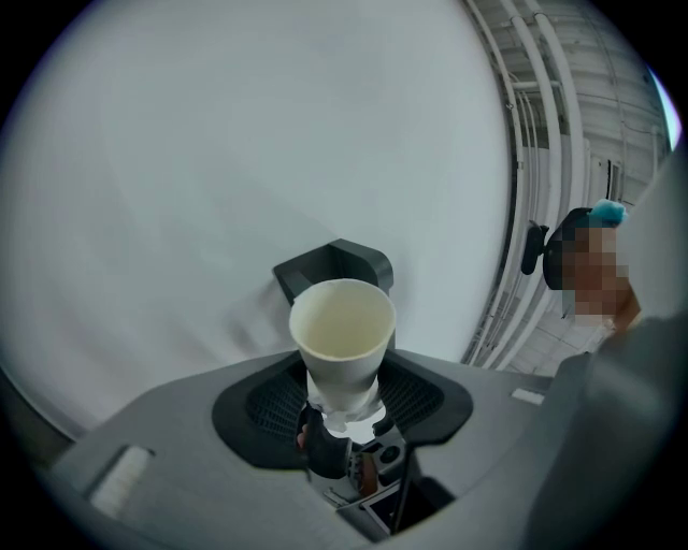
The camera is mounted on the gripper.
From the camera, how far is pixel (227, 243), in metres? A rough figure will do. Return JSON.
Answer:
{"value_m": 0.16}
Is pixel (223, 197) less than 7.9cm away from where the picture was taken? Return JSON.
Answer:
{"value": false}
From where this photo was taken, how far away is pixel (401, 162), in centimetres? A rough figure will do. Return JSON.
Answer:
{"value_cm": 24}
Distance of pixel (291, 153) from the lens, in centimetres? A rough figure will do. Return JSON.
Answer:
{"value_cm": 16}
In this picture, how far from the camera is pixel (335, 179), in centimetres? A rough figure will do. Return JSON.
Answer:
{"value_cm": 20}
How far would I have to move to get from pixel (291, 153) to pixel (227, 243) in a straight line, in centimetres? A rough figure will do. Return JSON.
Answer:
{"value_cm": 13}
